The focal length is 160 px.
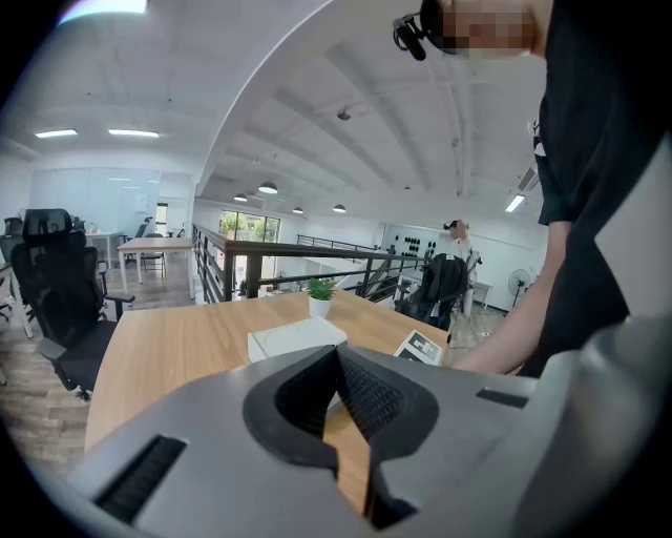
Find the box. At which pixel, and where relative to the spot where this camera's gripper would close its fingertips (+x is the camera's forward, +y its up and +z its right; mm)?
[295,338], offset (302, -135, -120)

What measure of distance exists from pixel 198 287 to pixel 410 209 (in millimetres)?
5928

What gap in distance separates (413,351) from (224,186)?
6.84 m

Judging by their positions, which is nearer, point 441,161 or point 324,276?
point 324,276

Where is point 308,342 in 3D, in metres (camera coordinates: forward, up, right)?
(0.412, -0.196, -0.077)

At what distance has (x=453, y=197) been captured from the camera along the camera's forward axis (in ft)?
13.72

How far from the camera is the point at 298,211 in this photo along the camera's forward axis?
6123 mm

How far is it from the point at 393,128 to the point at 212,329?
384.3 cm

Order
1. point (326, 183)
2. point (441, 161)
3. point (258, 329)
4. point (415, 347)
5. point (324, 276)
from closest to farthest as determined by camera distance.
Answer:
1. point (415, 347)
2. point (258, 329)
3. point (324, 276)
4. point (441, 161)
5. point (326, 183)

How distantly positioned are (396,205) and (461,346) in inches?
185.69

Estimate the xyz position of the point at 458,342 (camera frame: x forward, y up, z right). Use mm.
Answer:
(1967, -1094, 1876)

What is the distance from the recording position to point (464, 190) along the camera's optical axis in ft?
11.82

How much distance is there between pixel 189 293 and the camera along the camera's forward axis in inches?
72.89

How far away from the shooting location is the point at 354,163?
408.2 centimetres

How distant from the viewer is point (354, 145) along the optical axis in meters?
3.33

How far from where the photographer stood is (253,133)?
9.003ft

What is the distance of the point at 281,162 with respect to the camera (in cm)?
414.8

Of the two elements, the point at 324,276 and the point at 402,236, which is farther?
the point at 402,236
